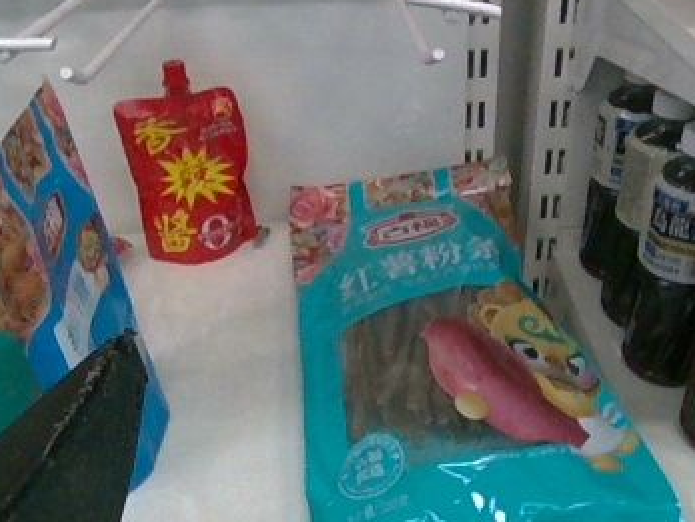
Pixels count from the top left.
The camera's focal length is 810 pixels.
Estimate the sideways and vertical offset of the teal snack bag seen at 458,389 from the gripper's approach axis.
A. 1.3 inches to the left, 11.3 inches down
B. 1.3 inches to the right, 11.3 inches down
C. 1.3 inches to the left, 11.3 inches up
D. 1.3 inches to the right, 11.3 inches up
B. 1.3 inches to the right, 11.3 inches down
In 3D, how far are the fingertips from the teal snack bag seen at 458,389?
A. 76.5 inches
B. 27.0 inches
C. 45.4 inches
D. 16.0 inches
D. 16.0 inches
